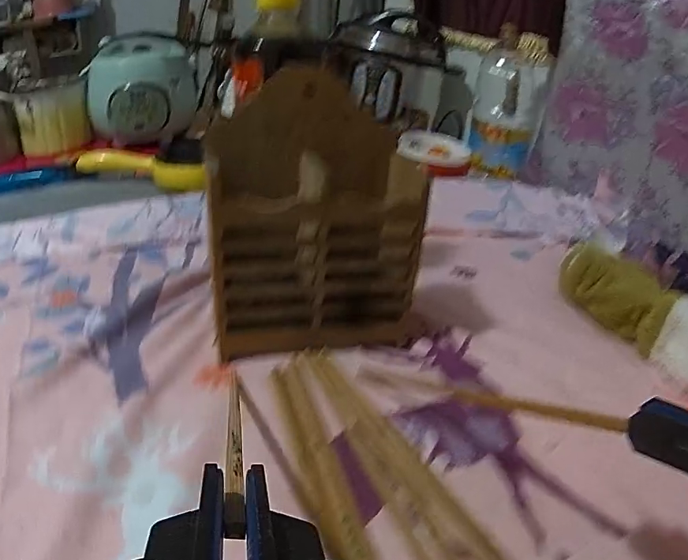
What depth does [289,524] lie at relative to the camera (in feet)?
0.298

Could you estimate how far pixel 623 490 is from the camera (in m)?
0.263

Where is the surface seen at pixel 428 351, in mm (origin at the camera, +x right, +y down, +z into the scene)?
(66, 53, 369)

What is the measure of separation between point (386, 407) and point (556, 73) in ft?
2.305

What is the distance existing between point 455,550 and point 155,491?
0.162 metres

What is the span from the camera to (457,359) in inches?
14.21

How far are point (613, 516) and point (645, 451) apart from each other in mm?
118

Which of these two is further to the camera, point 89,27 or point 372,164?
point 89,27

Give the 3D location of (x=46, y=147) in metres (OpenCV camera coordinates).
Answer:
(-0.571, -0.291, 0.816)

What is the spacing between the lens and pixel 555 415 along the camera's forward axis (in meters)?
0.318

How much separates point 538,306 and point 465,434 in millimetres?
212

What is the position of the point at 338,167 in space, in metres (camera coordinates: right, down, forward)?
(-0.002, -0.083, 0.355)

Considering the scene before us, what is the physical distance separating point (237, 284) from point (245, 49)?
0.191 metres

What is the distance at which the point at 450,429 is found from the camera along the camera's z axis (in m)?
0.297

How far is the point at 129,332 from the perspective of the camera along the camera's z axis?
0.339 m

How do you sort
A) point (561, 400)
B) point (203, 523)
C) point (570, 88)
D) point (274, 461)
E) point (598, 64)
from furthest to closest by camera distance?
point (570, 88)
point (598, 64)
point (561, 400)
point (274, 461)
point (203, 523)

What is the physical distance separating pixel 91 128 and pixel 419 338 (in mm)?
811

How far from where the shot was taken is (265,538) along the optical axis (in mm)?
83

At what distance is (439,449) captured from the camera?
0.280 m

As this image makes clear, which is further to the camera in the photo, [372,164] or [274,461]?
[372,164]

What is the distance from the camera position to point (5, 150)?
797mm

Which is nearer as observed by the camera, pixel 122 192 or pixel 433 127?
pixel 122 192

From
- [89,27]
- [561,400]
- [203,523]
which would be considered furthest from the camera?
[89,27]
